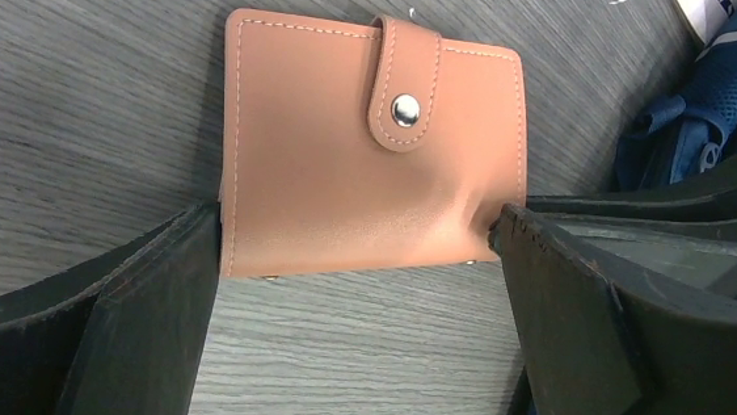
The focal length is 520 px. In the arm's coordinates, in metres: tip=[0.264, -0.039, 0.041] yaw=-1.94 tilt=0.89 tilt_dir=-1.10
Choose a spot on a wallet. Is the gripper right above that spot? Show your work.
Wallet: pixel (371, 160)
Going straight down, the gripper lands at: (354, 209)
Offset right in the picture ≈ 0.008 m
Offset up in the picture ≈ 0.013 m
Picture right, in the arm's axes = (cos(yaw), sin(yaw)) = (cos(-1.94), sin(-1.94)) = (-0.361, -0.933)
Picture up, in the arm's axes = (-sin(yaw), cos(yaw)) = (0.933, -0.361)
Move = offset right × picture right + offset up × picture up = 0.008 × (-0.361, -0.933) + 0.013 × (0.933, -0.361) = (0.009, -0.012) m
New position = tip + move = (0.264, -0.039) + (0.009, -0.012) = (0.273, -0.051) m
Distance to move = √(0.009² + (-0.012)²) = 0.015 m
Lined up (within 0.02 m)? 0.015 < 0.02, so yes
